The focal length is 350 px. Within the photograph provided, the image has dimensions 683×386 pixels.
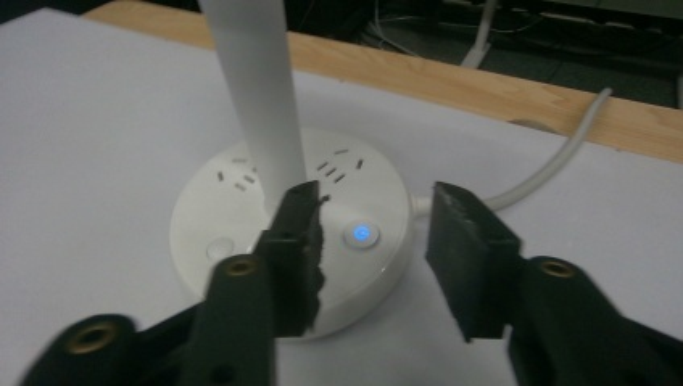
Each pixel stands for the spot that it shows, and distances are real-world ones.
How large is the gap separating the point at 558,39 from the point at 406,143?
1.93m

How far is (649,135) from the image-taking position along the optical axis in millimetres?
266

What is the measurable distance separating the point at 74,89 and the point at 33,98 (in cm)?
3.2

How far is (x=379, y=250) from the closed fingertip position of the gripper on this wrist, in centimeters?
4.3

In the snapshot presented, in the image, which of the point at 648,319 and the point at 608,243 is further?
the point at 608,243

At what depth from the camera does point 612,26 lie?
174.9 cm

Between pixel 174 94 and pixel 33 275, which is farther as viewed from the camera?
pixel 174 94

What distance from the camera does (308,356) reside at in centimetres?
15.1

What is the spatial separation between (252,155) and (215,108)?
15.7cm

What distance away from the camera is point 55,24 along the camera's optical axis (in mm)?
391

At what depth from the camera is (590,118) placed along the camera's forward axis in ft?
0.81

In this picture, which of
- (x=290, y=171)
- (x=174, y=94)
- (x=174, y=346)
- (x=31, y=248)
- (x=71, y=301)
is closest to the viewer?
(x=174, y=346)

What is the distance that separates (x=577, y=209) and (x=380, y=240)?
0.413 ft

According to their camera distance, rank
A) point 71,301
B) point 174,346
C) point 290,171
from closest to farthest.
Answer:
1. point 174,346
2. point 290,171
3. point 71,301

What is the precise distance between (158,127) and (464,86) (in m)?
0.26

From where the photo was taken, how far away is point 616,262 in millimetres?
175

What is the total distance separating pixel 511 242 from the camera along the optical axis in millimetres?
71

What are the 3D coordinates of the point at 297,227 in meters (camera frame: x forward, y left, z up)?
(0.079, 0.010, -0.008)

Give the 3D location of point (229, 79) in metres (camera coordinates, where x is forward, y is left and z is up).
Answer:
(0.114, 0.036, 0.037)

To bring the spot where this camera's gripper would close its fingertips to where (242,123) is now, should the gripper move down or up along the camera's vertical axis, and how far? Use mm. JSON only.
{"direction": "up", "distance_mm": 32}

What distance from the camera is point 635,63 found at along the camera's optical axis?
5.076 feet

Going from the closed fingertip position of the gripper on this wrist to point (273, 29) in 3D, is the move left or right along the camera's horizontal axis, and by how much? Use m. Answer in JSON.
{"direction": "left", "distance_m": 0.029}

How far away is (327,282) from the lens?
14.2 centimetres

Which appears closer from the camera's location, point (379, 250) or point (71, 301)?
point (379, 250)

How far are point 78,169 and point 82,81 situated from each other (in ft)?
0.41

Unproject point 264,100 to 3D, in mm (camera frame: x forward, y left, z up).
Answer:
(117, 25, 31)

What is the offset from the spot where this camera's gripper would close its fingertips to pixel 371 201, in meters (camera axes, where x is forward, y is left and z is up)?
(0.056, -0.006, 0.002)
